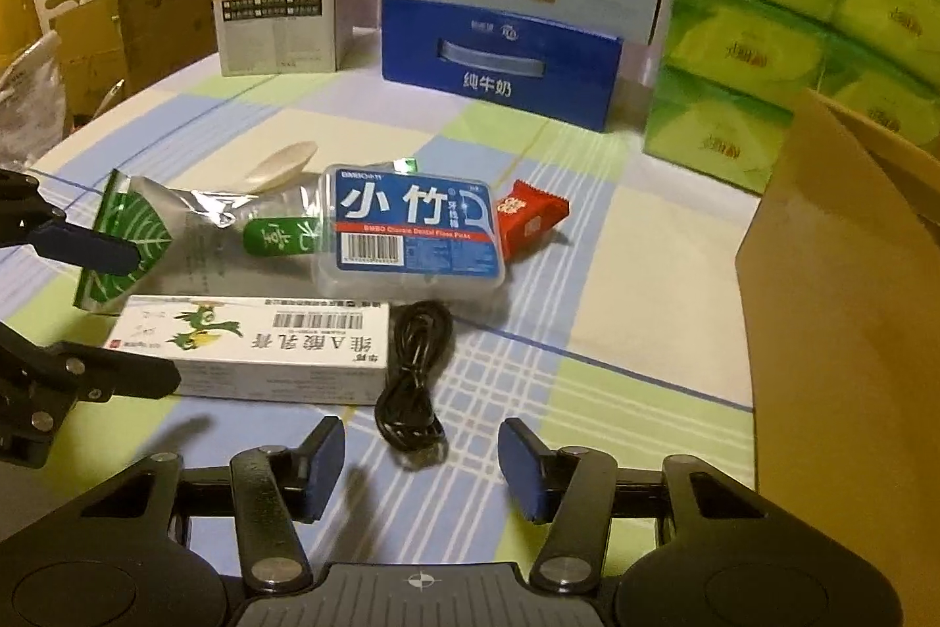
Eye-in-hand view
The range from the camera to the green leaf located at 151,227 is 22.2 cm.
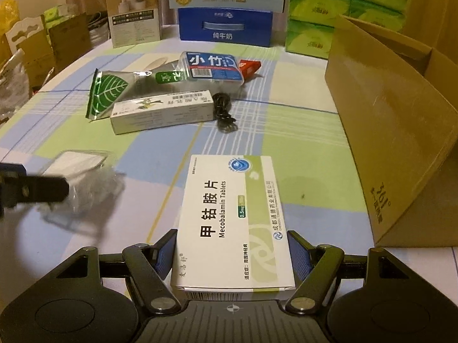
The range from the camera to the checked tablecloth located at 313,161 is 24.3 cm.
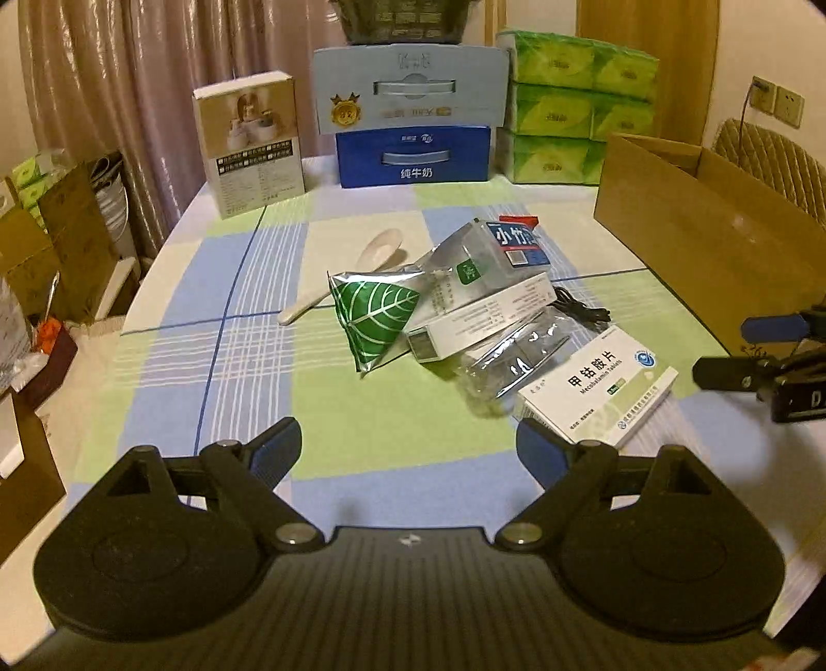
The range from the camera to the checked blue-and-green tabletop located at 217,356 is 29.8 cm.
